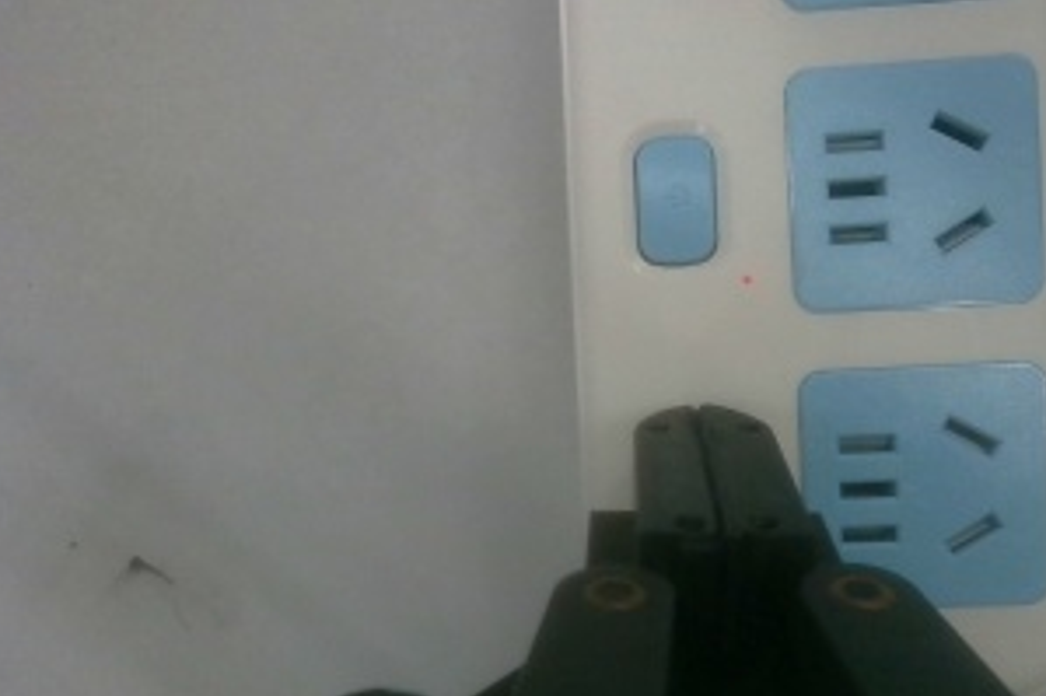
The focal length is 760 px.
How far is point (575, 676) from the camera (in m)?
0.060
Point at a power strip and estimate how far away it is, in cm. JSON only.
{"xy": [673, 348], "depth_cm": 10.7}
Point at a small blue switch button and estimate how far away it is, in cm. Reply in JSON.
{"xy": [673, 201], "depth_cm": 10.6}
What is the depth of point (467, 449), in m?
0.139
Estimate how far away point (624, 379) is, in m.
0.108
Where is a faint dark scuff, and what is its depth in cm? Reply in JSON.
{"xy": [141, 571], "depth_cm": 14.4}
